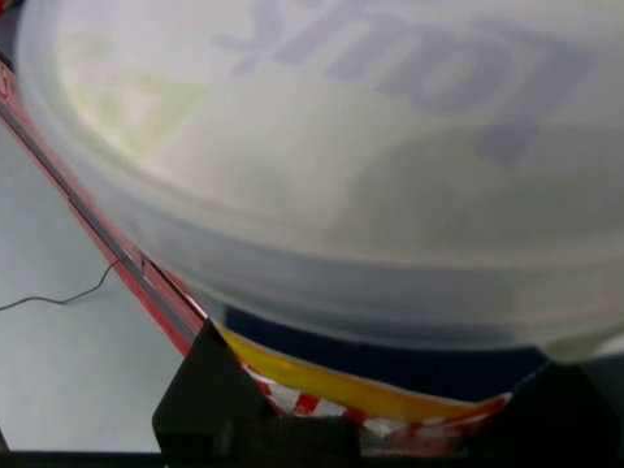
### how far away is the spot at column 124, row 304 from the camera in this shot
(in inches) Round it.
Looks like 52 inches.

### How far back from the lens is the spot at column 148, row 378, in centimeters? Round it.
About 117 centimeters.

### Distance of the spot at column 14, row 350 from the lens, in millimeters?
Its depth is about 1307 millimeters.

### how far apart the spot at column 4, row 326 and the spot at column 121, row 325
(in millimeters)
I get 407 millimeters.

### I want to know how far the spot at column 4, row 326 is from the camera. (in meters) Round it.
Depth: 1.36 meters.

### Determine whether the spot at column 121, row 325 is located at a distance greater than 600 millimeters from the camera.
yes

